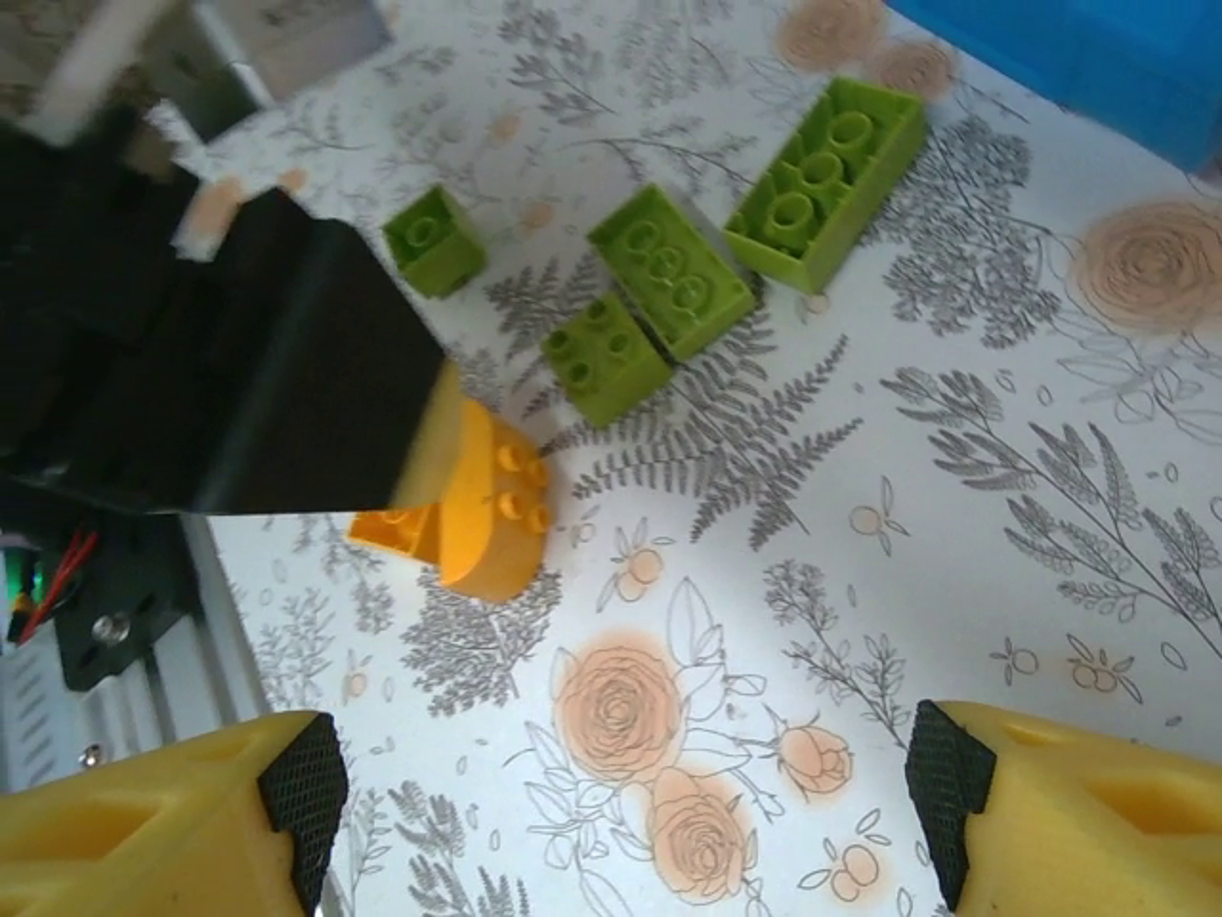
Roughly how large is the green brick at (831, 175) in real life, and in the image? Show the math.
Actual size ≈ 6.7 cm
Opposite edges: (763, 274), (890, 90)
Size in pixels = √((890 - 763)² + (274 - 90)²) = 224 px
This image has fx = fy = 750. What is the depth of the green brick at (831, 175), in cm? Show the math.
Depth = focal length · actual size / size in pixels = 750 · 6.7 / 224 = 22.4 cm
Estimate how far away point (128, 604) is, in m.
0.31
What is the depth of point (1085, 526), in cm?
18.6
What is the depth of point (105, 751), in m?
0.30
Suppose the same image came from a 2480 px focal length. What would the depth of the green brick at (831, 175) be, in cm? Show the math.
Depth = focal length · actual size / size in pixels = 2480 · 6.7 / 224 = 74.2 cm
